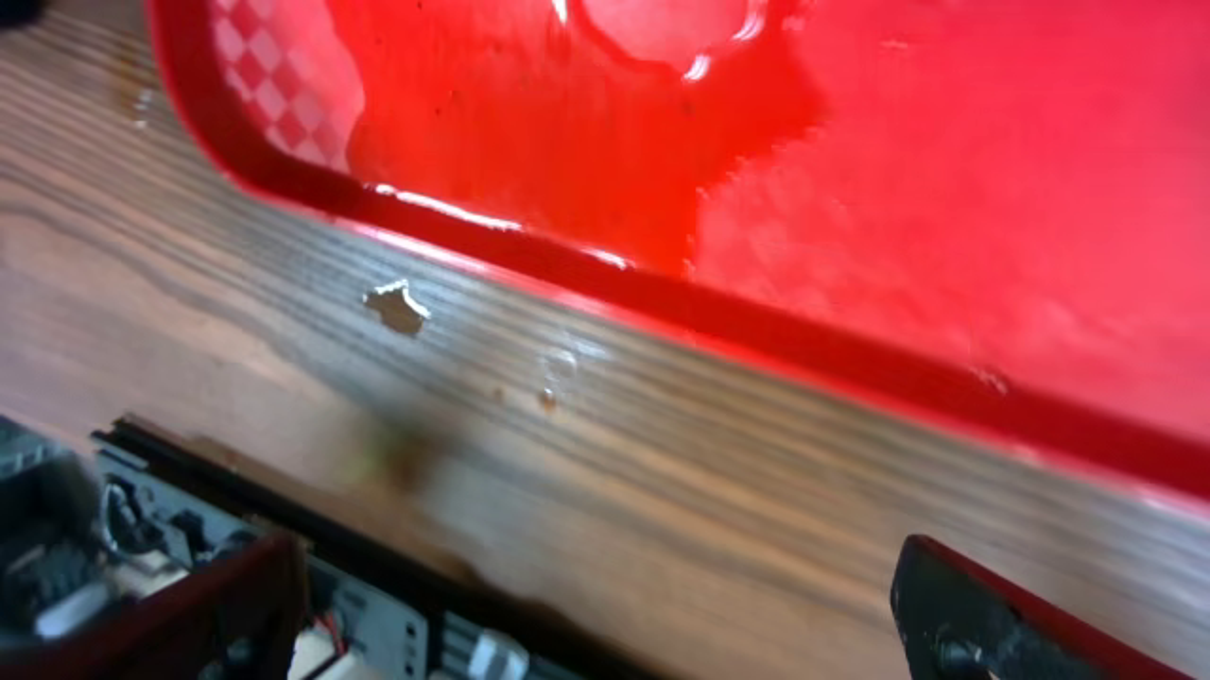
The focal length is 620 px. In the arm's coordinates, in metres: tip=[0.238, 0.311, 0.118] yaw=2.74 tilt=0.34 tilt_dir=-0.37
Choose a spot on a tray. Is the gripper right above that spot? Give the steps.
Tray: at (863, 189)
Spot straight below the gripper: (729, 289)
Error right in the picture ≈ 0.035 m
Error up in the picture ≈ 0.035 m
Picture right, in the arm's axes = (cos(yaw), sin(yaw)) = (cos(2.74), sin(2.74)) = (-0.920, 0.391)
Picture up, in the arm's axes = (-sin(yaw), cos(yaw)) = (-0.391, -0.920)
Move = error right * picture right + error up * picture up = 0.035 * (-0.920, 0.391) + 0.035 * (-0.391, -0.920) = (-0.046, -0.019) m
Goal = tip + move = (0.238, 0.311) + (-0.046, -0.019) = (0.192, 0.292) m
Length of the move = sqrt((-0.046)^2 + (-0.019)^2) = 0.050 m
Lined up (within 0.02 m)? 0.050 >= 0.02, so no
